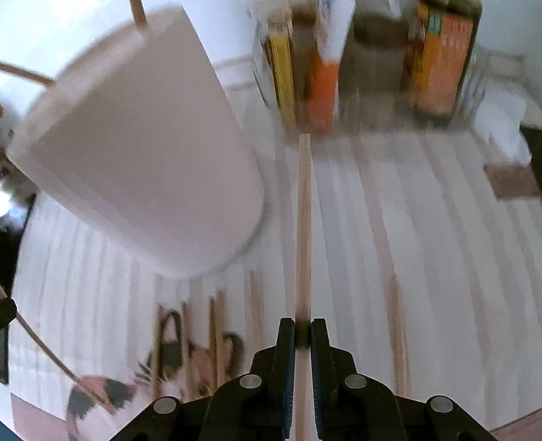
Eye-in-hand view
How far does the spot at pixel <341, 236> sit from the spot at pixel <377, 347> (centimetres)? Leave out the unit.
10.6

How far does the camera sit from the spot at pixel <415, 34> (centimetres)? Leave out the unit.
20.7

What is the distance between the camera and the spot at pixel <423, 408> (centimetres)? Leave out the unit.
5.6

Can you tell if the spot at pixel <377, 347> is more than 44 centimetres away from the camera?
No

